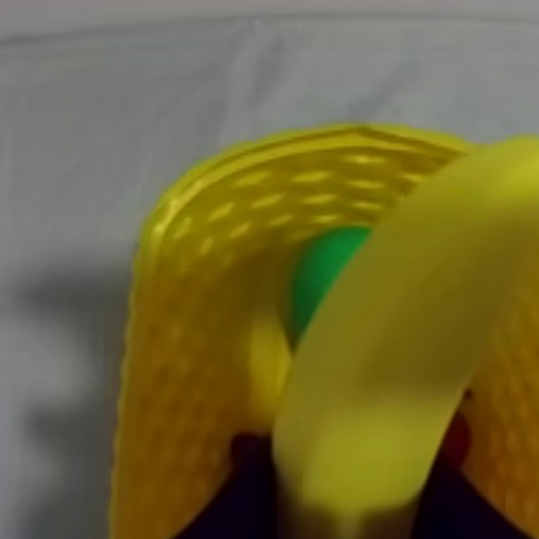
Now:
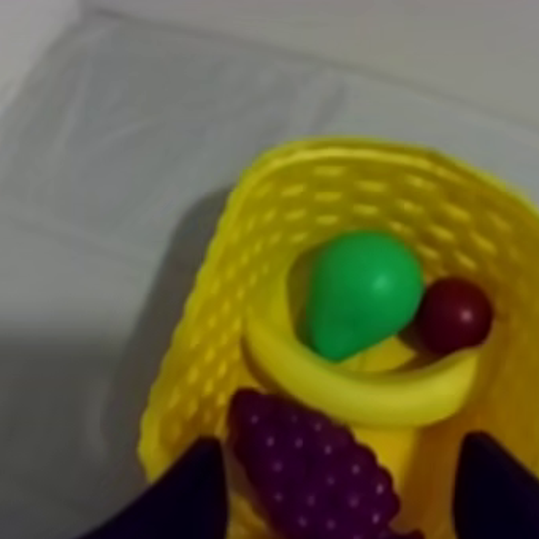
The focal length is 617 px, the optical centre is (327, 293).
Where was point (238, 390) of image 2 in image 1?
[230, 440]
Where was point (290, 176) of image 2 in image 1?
[209, 201]
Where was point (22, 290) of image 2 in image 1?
[4, 373]
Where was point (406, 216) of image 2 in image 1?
[368, 194]
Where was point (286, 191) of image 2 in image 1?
[212, 214]
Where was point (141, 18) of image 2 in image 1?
[50, 33]
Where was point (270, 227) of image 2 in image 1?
[214, 254]
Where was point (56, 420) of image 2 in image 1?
[69, 501]
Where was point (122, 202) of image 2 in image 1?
[74, 249]
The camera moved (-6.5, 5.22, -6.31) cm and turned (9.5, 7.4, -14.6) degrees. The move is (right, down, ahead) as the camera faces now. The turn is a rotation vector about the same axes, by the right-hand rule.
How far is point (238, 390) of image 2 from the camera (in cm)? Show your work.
Same point in image 1: (230, 440)
Lens distortion: small
With the camera's turn undone = (230, 440) rotated by (-9.5, -7.4, 14.6) degrees = (88, 517)
Parallax in x = 88 - 238 = -150 px
Pixels from centre = 88 - 327 = -239 px
Depth = (focal length × move right - pixels from centre × move ahead) / parallax = (617 × (-6.5) - (-239) × (-6.31)) / (-150) = (-4010.5 - 1508.09) / (-150) = -5518.59 / (-150) = 36.8 cm
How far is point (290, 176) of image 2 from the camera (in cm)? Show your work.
Same point in image 1: (209, 201)
Lens distortion: small
With the camera's turn undone = (209, 201) rotated by (-9.5, -7.4, 14.6) degrees = (142, 264)
Parallax in x = 142 - 290 = -148 px
Pixels from centre = 142 - 327 = -185 px
Depth = (focal length × move right - pixels from centre × move ahead) / parallax = (617 × (-6.5) - (-185) × (-6.31)) / (-148) = (-4010.5 - 1167.35) / (-148) = -5177.85 / (-148) = 35.0 cm
